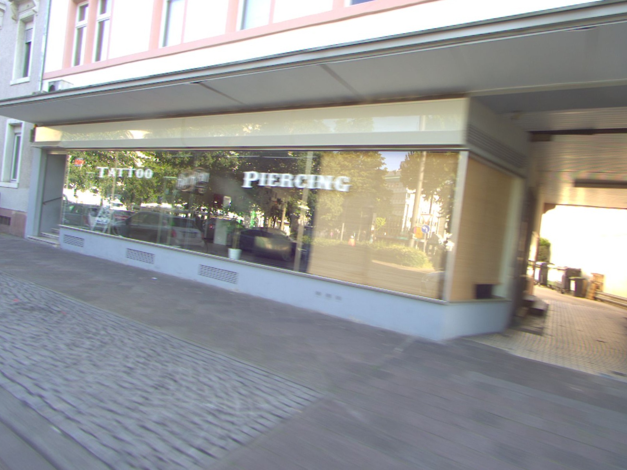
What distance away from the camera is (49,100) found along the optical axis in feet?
31.2

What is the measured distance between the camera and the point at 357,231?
21.5ft

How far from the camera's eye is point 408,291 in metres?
5.94

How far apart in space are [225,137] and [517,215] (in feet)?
19.0

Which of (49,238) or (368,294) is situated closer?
(368,294)

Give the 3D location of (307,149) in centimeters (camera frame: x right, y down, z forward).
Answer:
(-10, -149, 707)

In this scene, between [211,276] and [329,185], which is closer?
[329,185]

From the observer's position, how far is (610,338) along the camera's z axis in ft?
25.3

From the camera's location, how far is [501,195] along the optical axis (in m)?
6.67

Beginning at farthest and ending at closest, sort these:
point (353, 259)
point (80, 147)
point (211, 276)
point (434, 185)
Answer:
point (80, 147), point (211, 276), point (353, 259), point (434, 185)

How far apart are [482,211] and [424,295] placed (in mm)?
1689

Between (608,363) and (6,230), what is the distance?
1717 centimetres

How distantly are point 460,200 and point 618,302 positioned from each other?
1420cm

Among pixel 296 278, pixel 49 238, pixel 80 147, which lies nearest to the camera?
pixel 296 278

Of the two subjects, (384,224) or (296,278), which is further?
(296,278)

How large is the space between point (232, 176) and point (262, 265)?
40.3 feet

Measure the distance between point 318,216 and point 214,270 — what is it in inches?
105

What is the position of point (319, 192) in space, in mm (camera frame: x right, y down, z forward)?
(111, -741, 7046)

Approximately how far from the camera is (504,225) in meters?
6.87

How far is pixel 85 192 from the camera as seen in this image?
36.9ft

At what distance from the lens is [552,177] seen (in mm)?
10035

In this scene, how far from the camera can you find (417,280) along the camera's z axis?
588cm

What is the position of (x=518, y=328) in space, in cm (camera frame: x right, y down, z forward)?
(409, 179, 753)
